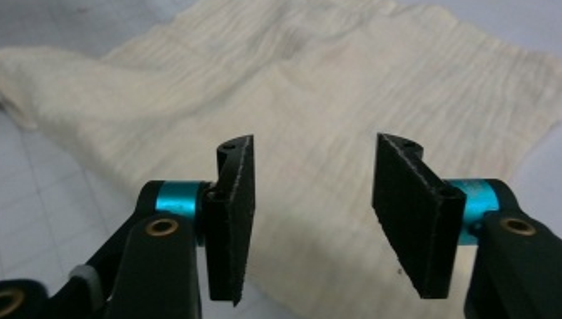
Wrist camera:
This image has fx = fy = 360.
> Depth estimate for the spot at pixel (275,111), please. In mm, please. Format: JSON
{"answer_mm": 230}
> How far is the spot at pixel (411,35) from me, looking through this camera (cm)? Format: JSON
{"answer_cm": 28}
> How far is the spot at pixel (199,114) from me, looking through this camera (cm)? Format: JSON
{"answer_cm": 23}
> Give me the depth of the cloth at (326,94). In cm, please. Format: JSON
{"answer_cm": 24}
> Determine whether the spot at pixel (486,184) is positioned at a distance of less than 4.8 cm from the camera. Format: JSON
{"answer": false}
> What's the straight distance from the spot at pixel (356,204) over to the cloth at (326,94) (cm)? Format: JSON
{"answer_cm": 8}
